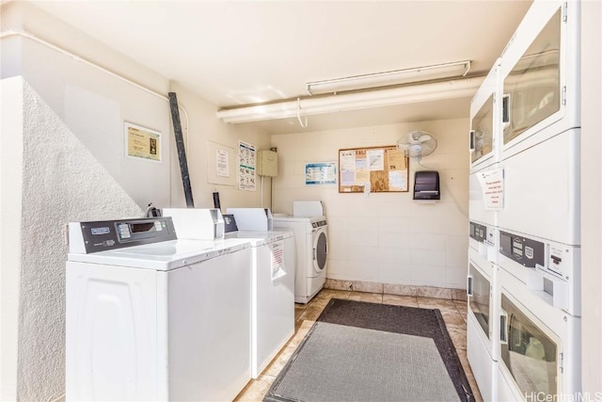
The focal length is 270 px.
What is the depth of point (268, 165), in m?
3.713
